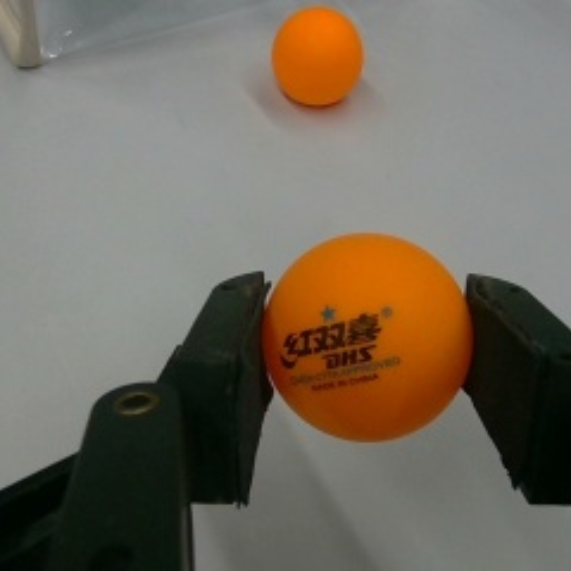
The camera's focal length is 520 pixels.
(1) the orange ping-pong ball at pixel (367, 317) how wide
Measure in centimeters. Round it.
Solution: 3
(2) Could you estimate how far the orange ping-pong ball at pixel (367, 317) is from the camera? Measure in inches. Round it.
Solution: 3
